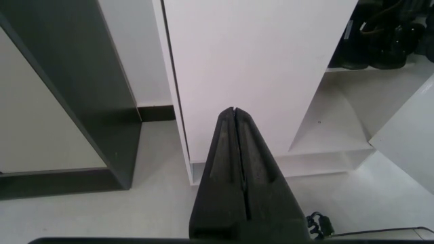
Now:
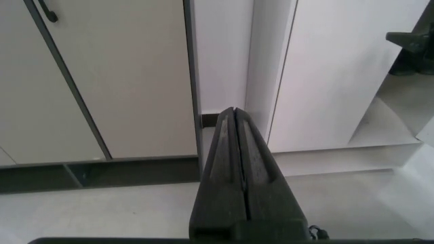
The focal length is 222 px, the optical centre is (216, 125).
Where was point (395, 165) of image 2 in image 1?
[348, 168]
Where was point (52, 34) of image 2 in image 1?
out of view
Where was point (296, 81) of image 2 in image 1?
[199, 88]
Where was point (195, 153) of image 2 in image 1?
[103, 165]
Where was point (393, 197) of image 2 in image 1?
[340, 206]
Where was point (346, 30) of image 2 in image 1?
[252, 21]
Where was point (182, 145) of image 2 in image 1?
[81, 158]
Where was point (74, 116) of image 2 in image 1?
out of view
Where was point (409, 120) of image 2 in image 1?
[366, 121]
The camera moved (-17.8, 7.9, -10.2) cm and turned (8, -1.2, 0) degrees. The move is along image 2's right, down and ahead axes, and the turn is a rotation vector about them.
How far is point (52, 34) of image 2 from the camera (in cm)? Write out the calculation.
In image 1: out of view, so can't triangulate
Depth by eye ≈ 33.9 cm
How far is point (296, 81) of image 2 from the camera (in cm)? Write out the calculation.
In image 1: (199, 88)
Lens distortion: small
Without the rotation = (199, 88) rotated by (-8, 1.2, 0) degrees = (204, 119)
Parallax in x = 204 - 296 = -92 px
Pixels from centre = 204 - 216 = -12 px
Depth = (focal length * move right - pixels from centre * move ahead) / parallax = (222 * (-17.8) - (-12) * (-10.2)) / (-92) = (-3951.6 - 122.4) / (-92) = -4074 / (-92) = 44.3 cm
